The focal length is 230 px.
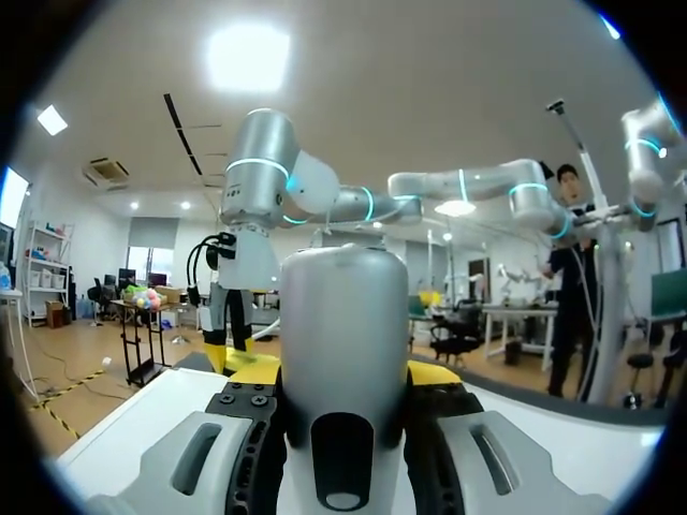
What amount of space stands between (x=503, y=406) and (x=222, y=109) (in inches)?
107.47

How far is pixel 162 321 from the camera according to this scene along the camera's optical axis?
11.688 feet

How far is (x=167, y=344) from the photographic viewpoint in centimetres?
251.1

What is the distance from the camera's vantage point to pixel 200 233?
4.282m

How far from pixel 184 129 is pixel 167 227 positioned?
11.025ft

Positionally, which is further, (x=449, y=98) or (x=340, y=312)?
(x=449, y=98)

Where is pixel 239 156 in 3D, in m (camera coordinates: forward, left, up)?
(0.263, 0.151, 0.152)

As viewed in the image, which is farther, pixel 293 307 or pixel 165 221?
pixel 165 221

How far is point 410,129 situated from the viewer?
6.812 ft

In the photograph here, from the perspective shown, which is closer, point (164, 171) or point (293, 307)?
point (293, 307)

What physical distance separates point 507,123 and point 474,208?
7.516 ft

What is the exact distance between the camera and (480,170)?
517 millimetres

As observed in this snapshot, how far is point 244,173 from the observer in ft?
0.855

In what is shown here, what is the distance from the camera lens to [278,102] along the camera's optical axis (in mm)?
1682

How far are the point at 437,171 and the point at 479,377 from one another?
3044mm

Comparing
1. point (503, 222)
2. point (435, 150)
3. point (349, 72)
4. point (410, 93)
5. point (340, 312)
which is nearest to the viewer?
point (340, 312)

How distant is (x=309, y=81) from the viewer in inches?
57.18

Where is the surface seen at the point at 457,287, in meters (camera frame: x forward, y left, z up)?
(4.787, -2.494, -0.489)

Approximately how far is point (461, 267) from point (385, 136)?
3.742m

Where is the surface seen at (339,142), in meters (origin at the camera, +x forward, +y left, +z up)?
(2.384, 0.108, 1.447)

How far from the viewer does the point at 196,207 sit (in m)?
3.876

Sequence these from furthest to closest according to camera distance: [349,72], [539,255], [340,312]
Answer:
[539,255]
[349,72]
[340,312]

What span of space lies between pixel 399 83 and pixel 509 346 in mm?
3320
